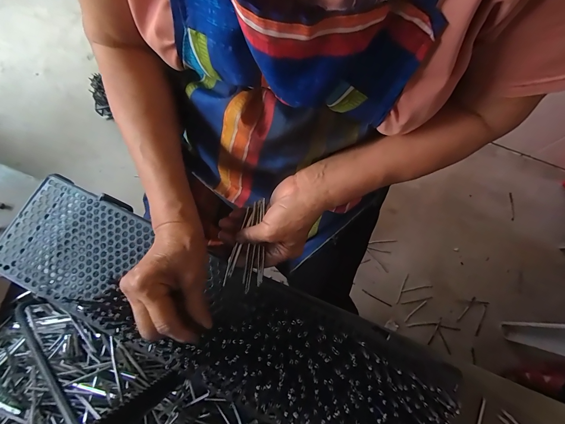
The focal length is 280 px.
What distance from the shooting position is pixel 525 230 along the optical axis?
96.1 centimetres

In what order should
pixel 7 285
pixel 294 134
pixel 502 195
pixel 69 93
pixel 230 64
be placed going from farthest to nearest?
pixel 69 93 → pixel 502 195 → pixel 7 285 → pixel 294 134 → pixel 230 64

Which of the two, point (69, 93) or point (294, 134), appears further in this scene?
point (69, 93)

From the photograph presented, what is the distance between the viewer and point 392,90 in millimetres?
225

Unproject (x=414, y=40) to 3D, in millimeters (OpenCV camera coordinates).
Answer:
(87, -113, 188)

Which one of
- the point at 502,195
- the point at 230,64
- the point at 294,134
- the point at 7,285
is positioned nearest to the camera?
the point at 230,64

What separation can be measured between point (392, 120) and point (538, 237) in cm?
106.2

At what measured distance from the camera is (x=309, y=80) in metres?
0.198

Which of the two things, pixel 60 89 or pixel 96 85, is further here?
pixel 60 89

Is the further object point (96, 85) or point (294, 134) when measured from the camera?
point (96, 85)

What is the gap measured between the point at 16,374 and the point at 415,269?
984 mm

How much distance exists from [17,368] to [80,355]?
0.262 ft

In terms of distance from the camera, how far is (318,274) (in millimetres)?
501

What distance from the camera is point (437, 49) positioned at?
0.192 meters

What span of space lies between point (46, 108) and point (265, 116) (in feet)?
4.662

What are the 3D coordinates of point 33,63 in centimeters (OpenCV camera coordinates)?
(-104.5, -62.5, 118.9)

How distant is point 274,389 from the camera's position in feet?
0.987

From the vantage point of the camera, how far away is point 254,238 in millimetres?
324

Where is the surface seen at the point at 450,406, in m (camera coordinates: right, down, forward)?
(0.173, 0.201, 0.291)

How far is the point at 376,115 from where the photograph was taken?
0.252m

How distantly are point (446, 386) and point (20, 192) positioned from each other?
70.6 cm

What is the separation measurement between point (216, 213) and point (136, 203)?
2.262 feet

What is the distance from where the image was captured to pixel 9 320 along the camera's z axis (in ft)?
1.396
